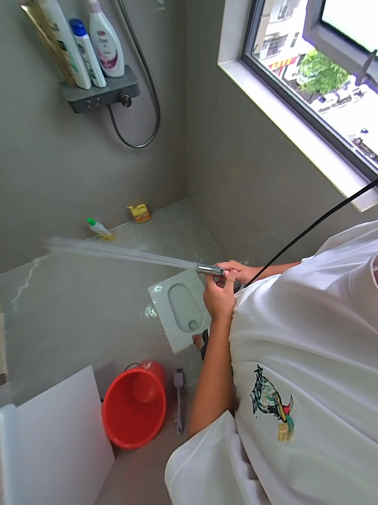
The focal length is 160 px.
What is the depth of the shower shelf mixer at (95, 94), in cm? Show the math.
Edge pixels: (67, 102), (138, 83)
Real span ≈ 30.3 cm
Span in pixels = √((138 − 67)² + (102 − 83)²) = 73 px
Distance from the camera = focal length × real span / span in pixels = 160 × 30.3 / 73 = 66.4 cm
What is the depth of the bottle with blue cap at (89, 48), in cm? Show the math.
Edge pixels: (74, 18), (100, 87)
Real span ≈ 26.8 cm
Span in pixels = √((100 − 74)² + (87 − 18)²) = 74 px
Distance from the camera = focal length × real span / span in pixels = 160 × 26.8 / 74 = 57.9 cm
